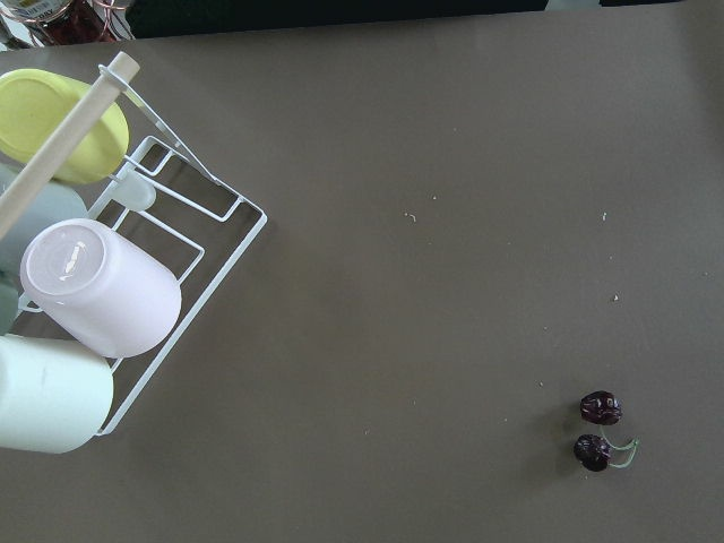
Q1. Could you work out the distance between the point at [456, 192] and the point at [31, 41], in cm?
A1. 45.6 centimetres

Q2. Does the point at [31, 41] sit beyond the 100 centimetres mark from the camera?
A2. no

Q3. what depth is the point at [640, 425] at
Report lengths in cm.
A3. 42.3 centimetres

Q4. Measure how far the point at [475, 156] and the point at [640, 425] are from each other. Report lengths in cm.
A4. 26.2 centimetres

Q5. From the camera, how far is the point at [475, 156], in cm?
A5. 46.8 centimetres

